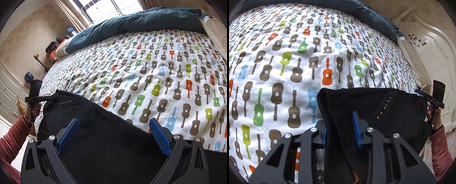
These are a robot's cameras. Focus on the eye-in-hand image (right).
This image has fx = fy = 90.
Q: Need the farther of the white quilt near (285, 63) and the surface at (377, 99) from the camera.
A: the surface at (377, 99)
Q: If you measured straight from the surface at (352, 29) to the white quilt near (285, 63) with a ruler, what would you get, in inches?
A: 11.1 in
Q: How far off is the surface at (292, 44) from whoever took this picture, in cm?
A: 12.5 cm
